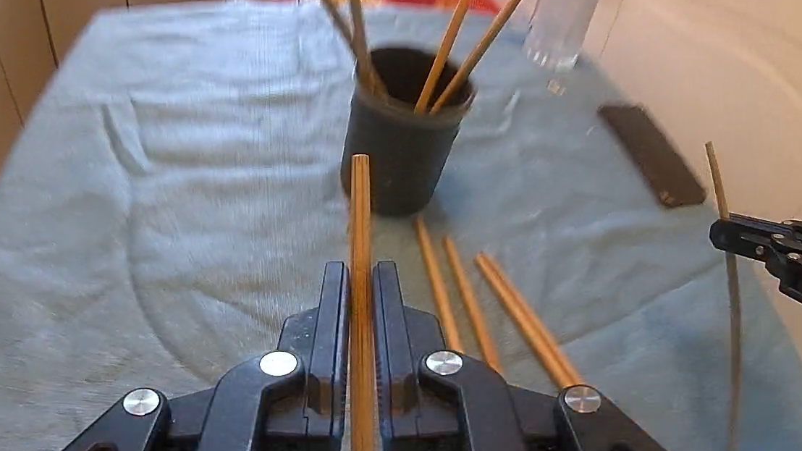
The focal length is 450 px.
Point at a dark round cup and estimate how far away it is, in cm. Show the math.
Position in the image: (407, 146)
Edge pixels: (351, 110), (449, 152)
Size in the image = sqrt((449 - 351)^2 + (152 - 110)^2) = 107 px
Actual size ≈ 7.1 cm
Depth = focal length * actual size / size in the image = 450 * 7.1 / 107 = 29.9 cm
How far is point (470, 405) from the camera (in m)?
0.064
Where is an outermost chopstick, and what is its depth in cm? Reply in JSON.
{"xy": [362, 388], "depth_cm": 11.3}
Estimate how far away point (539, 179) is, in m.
0.381
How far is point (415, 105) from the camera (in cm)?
32.4
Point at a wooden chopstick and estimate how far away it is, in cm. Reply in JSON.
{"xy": [443, 58], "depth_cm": 30.1}
